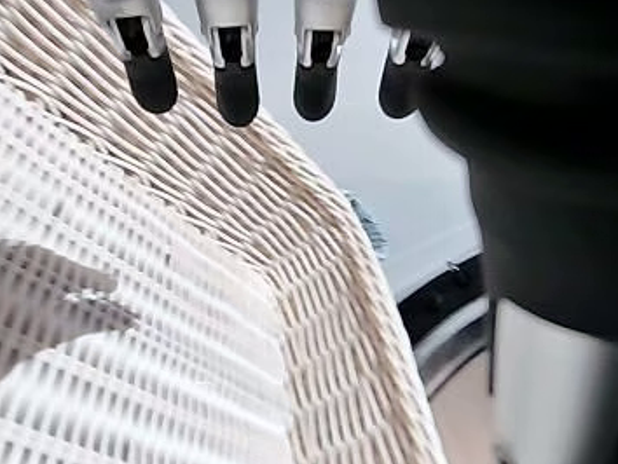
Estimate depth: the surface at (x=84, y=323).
19.2cm
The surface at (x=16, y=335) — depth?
16.6cm
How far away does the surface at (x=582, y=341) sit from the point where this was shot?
6.3cm
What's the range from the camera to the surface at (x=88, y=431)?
17.0cm
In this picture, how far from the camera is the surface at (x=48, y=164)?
21.9cm
